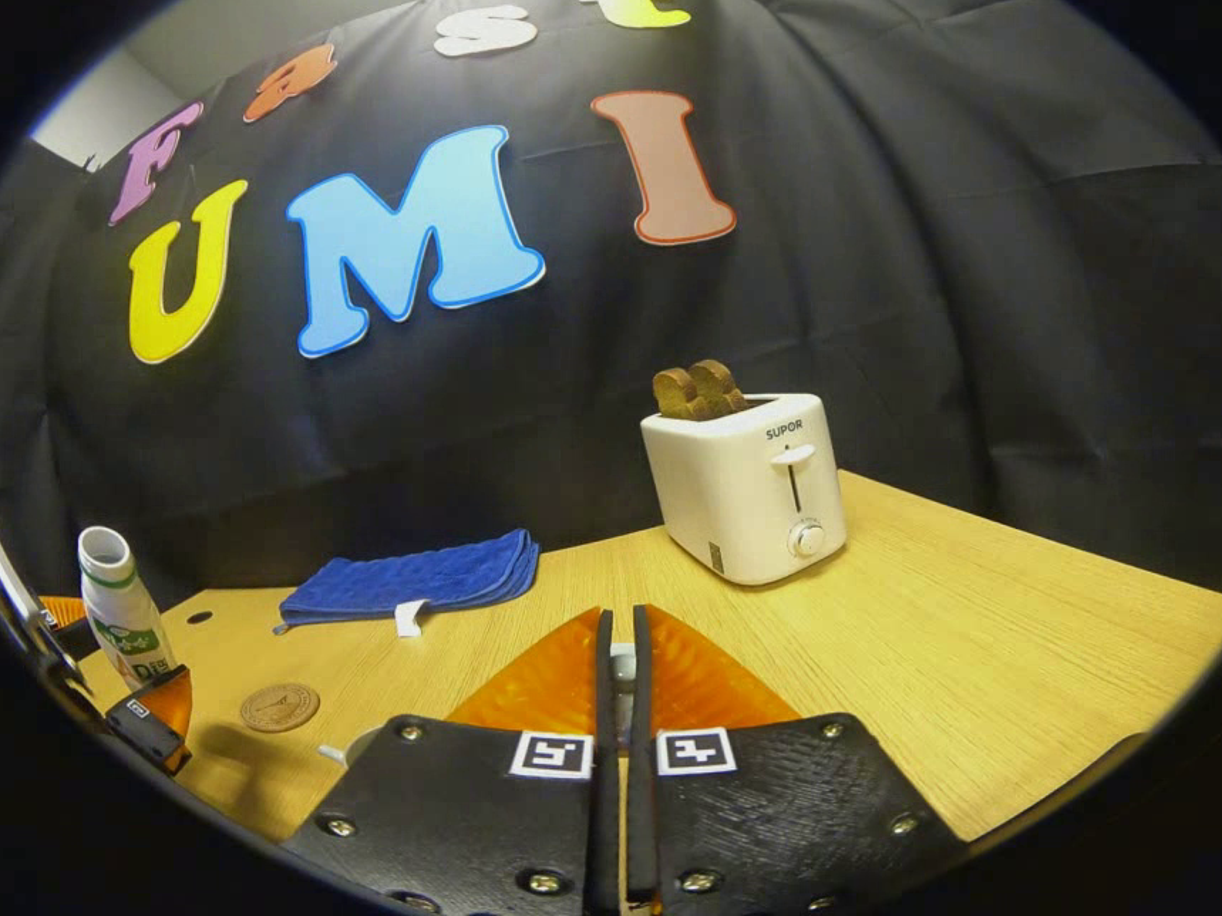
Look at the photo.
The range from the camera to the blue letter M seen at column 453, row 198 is 0.528 meters.
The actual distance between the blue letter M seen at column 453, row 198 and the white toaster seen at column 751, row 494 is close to 0.555 meters.
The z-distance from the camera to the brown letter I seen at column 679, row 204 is 0.576 meters.
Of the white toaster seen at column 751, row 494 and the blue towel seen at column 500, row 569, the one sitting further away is the blue towel.
